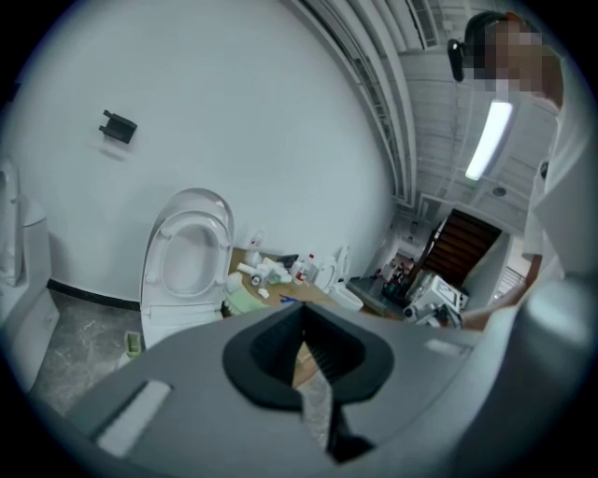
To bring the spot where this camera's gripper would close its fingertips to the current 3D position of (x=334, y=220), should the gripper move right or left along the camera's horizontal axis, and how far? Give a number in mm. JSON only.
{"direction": "right", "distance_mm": 396}

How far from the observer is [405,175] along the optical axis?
2.113 m

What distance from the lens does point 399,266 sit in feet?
14.550

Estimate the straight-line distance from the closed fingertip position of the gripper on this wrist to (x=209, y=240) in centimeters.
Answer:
64.6

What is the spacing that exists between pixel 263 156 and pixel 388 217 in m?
3.446

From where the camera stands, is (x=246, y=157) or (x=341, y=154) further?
(x=341, y=154)

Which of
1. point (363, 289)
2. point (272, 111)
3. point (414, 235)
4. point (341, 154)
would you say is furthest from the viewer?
point (414, 235)

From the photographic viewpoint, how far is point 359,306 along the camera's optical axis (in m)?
1.664

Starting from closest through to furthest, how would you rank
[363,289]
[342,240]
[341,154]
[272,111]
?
[272,111] → [341,154] → [342,240] → [363,289]

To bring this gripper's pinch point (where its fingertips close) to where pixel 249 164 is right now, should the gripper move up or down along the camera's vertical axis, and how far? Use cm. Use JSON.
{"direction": "up", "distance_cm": 50.3}

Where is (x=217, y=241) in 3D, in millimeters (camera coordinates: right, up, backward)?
(-362, -26, -560)

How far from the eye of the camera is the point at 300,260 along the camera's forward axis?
4.877ft

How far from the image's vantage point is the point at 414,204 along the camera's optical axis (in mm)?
2935

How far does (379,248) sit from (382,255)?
683 mm

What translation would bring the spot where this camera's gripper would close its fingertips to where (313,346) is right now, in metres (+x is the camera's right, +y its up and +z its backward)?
(0.002, -0.034, 0.017)

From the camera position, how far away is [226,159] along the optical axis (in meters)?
0.705

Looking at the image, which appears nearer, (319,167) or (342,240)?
(319,167)

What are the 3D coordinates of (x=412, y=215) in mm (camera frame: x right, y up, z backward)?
(3440, 622, -3631)

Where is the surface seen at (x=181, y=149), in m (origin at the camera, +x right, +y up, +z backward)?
(-0.607, 0.440, -0.526)

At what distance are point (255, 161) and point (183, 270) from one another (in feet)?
2.446

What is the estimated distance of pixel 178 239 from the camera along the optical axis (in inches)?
18.83

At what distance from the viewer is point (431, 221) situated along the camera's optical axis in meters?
3.278

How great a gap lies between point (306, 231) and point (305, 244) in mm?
136

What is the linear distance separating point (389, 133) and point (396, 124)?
357 mm

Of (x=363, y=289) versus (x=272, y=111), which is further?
(x=363, y=289)

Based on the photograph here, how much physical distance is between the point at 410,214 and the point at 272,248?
14.664 feet

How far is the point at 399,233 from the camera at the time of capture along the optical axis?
4.520 m
